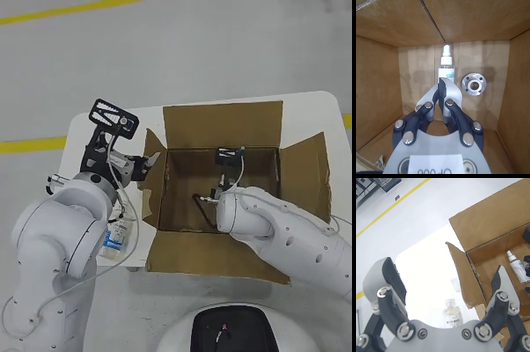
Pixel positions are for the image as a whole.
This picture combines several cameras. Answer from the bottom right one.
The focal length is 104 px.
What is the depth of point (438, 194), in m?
1.66
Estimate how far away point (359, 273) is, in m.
1.83
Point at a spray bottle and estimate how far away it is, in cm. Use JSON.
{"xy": [516, 267], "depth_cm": 38.2}
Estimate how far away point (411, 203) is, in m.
1.85
